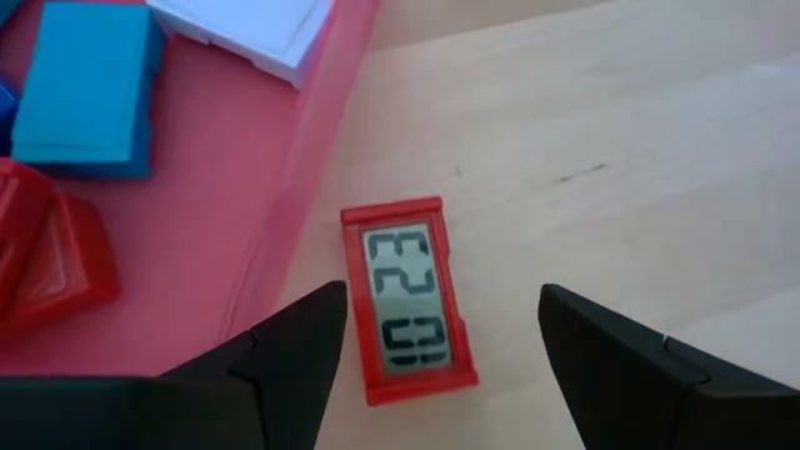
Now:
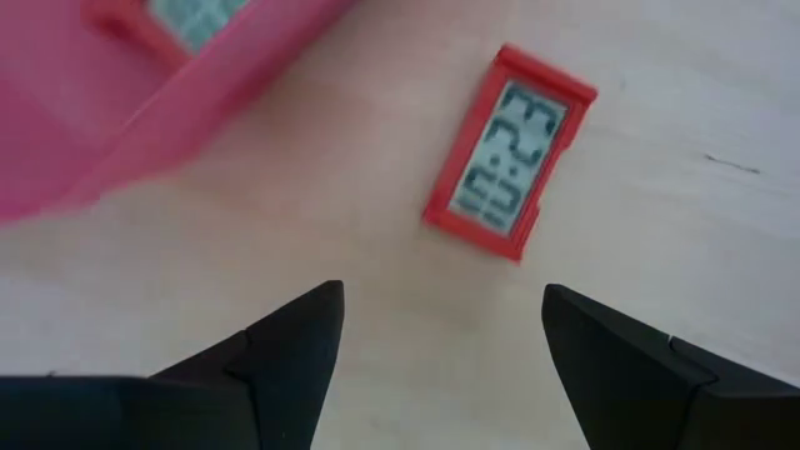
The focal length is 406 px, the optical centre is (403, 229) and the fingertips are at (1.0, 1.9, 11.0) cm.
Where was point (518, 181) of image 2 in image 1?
[429, 310]
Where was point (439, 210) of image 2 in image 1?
[379, 385]
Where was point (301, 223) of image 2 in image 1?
out of view
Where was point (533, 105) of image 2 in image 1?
[397, 239]
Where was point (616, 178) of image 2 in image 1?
[508, 245]
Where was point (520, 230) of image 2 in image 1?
[460, 350]
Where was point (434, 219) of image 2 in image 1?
[379, 396]
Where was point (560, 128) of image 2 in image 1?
[432, 241]
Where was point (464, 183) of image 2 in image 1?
[385, 345]
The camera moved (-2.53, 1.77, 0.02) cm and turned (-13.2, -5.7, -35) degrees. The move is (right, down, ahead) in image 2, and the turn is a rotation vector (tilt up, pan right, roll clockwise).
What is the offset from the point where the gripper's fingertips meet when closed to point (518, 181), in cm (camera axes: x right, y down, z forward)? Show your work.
Match in image 1: (429, 310)
Lens distortion: small
With the camera's turn undone = (429, 310) rotated by (13.2, 5.7, 35) degrees = (444, 233)
Shift in x = 444 - 518 = -74 px
Pixels from centre = 444 - 403 = 41 px
Depth = (focal length * move right - pixels from centre * move ahead) / shift = (406 * (-2.53) - 41 * 0.02) / (-74) = (-1027.18 - 0.82) / (-74) = -1028 / (-74) = 13.9 cm
Right of the camera = (x - centre x) * depth / focal length = (518 - 403) * 13.9 / 406 = 3.9 cm
Down from the camera = (y - centre y) * depth / focal length = (181 - 229) * 13.9 / 406 = -1.6 cm
From the fingertips = (right, down, depth) - fingertips = (3.9, -1.6, 13.9) - (1.0, 1.9, 11.0) = (2.9, -3.5, 2.9) cm
Would closing now pinch that exact spot? no
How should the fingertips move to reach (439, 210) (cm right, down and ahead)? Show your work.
Match in image 1: (379, 385)
Lens distortion: small
With the camera's turn undone = (379, 385) rotated by (13.2, 5.7, 35) degrees = (364, 262)
Shift in x = 364 - 439 = -75 px
Pixels from centre = 364 - 403 = -39 px
Depth = (focal length * move right - pixels from centre * move ahead) / shift = (406 * (-2.53) - (-39) * 0.02) / (-75) = (-1027.18 - (-0.78)) / (-75) = -1026.4 / (-75) = 13.7 cm
Right of the camera = (x - centre x) * depth / focal length = (439 - 403) * 13.7 / 406 = 1.2 cm
Down from the camera = (y - centre y) * depth / focal length = (210 - 229) * 13.7 / 406 = -0.6 cm
From the fingertips = (right, down, depth) - fingertips = (1.2, -0.6, 13.7) - (1.0, 1.9, 11.0) = (0.2, -2.5, 2.7) cm
Would closing now pinch that exact spot? no
